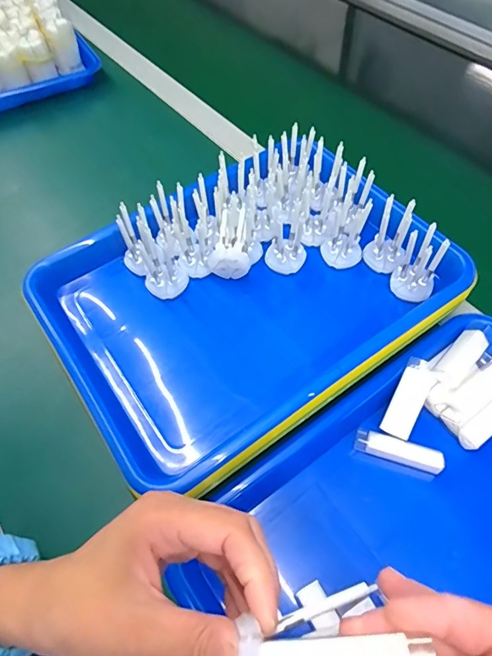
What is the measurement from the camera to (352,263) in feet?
1.344

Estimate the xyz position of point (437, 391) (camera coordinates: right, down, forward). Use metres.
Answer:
(0.155, 0.052, 0.354)

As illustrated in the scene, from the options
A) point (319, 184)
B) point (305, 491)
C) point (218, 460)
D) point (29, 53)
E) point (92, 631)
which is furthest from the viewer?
point (29, 53)

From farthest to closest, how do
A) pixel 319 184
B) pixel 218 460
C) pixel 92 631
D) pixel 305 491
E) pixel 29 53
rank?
pixel 29 53 > pixel 319 184 > pixel 305 491 > pixel 218 460 > pixel 92 631

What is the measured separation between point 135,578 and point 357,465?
0.201 meters

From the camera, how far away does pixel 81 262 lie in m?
0.409

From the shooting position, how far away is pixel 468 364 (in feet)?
1.175

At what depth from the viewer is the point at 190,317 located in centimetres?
39.0

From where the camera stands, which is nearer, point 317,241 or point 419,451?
point 419,451

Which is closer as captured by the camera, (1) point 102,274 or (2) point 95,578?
(2) point 95,578

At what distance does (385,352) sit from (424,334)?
2.34 inches

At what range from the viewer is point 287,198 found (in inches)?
17.15

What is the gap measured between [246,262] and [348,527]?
23.0 centimetres

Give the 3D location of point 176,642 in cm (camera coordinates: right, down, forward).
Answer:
(-2.9, 13.1, 18.3)

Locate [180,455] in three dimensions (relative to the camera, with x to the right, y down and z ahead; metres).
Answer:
(-0.048, 0.093, 0.321)

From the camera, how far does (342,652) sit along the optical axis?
0.163m

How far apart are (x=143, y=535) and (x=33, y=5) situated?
2.540ft

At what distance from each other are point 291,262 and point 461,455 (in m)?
0.217

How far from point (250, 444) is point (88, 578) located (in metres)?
0.131

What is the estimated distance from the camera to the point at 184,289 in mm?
400

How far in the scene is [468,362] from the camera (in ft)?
1.179

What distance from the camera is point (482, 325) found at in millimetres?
372

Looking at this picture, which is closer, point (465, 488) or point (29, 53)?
point (465, 488)
